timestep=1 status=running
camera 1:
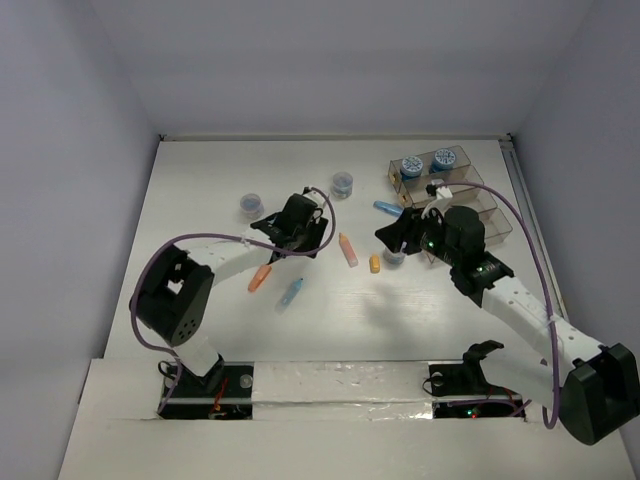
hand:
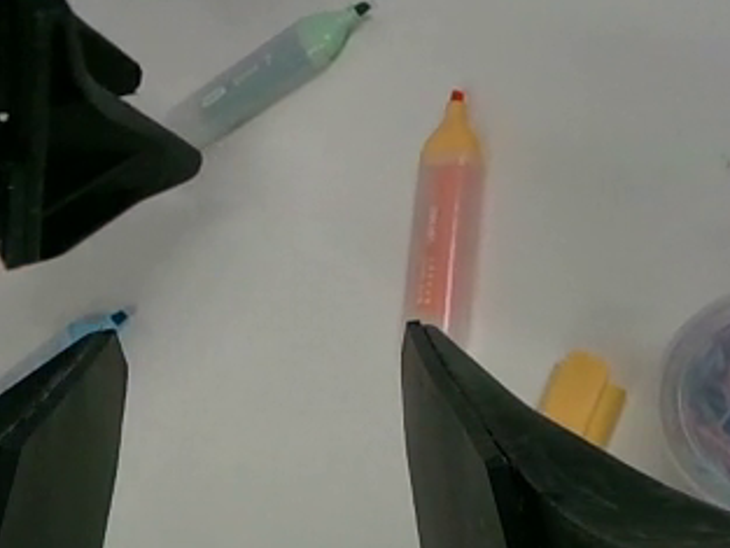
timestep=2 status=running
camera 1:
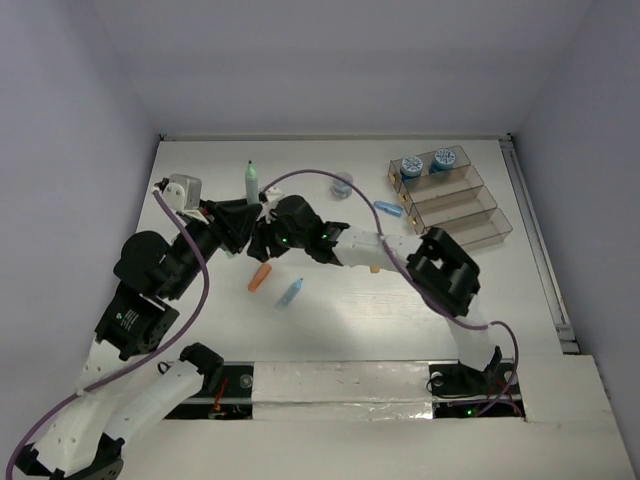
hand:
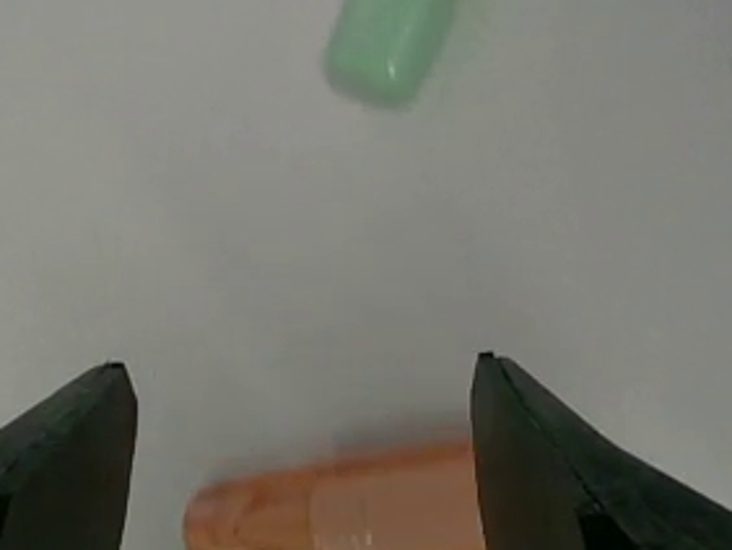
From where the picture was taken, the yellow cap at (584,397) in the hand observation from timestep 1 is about 28.9 centimeters away.
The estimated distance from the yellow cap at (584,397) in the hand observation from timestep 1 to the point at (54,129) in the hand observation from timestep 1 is 18.3 centimeters.
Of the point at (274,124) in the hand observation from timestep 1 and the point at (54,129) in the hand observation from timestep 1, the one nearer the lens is the point at (54,129) in the hand observation from timestep 1.
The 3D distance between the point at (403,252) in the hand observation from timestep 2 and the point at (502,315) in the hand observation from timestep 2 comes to 2.8 centimeters.
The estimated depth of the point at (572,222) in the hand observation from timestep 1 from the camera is 32.2 centimeters.
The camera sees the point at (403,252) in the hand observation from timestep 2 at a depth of 23.8 centimeters.
